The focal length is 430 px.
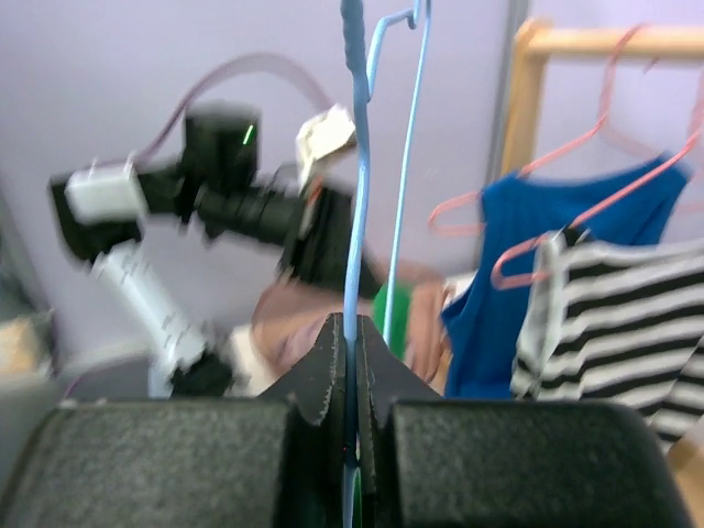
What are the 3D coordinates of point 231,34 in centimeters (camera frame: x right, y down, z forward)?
(-21.3, -39.9, 72.8)

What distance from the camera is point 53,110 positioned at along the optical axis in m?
0.679

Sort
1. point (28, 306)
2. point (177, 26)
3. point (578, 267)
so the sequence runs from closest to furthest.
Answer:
point (578, 267), point (177, 26), point (28, 306)

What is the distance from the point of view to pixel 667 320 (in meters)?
0.475

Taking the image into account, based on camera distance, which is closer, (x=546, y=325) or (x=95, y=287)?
(x=546, y=325)

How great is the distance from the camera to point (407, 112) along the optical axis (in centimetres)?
92.1

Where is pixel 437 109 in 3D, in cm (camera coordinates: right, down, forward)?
(17.8, -35.1, 94.5)

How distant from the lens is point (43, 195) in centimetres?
72.5

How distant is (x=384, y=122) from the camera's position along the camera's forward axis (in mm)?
912

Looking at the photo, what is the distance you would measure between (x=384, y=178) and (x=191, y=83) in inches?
17.13

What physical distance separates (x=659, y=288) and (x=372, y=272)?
320 millimetres

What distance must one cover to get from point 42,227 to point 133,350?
11.41 inches

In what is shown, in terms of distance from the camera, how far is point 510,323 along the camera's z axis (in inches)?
23.33

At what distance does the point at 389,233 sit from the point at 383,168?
0.536ft

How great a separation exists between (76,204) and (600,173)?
0.877m

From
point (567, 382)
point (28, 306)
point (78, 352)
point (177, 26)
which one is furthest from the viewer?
point (78, 352)

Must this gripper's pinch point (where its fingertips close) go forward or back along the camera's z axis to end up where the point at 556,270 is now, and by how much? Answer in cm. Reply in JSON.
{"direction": "forward", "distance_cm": 25.6}

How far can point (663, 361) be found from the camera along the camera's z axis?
49.1 centimetres

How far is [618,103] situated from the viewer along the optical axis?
76.0 cm

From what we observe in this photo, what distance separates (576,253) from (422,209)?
2.176 ft

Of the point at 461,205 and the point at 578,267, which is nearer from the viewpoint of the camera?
the point at 578,267

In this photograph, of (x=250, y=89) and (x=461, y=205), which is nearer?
(x=250, y=89)

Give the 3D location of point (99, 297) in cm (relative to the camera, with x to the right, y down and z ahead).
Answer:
(-50.3, 5.6, 83.6)

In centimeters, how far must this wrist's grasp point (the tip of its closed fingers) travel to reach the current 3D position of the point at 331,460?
9.7

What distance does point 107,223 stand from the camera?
568 mm

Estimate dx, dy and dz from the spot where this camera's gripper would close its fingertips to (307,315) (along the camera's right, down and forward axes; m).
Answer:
(-0.109, 0.085, 0.825)

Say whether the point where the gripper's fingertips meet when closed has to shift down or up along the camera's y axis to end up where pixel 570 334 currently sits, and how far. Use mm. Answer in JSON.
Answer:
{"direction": "down", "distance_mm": 47}
